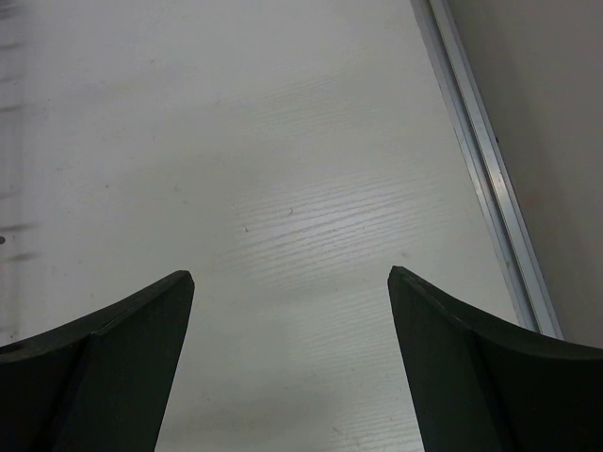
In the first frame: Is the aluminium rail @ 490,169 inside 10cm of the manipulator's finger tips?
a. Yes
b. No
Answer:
b. No
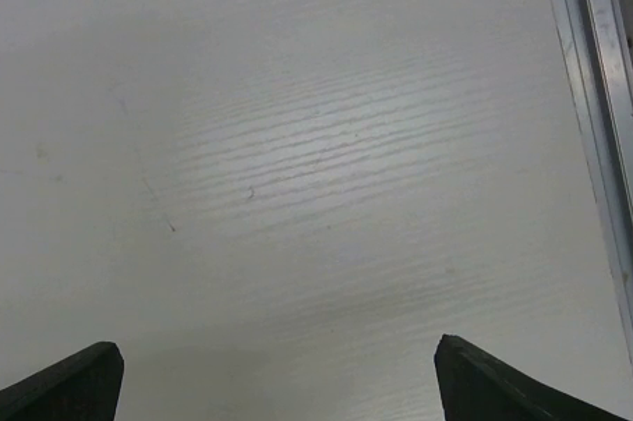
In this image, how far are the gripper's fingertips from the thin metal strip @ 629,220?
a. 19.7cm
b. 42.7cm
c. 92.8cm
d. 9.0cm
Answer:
a. 19.7cm
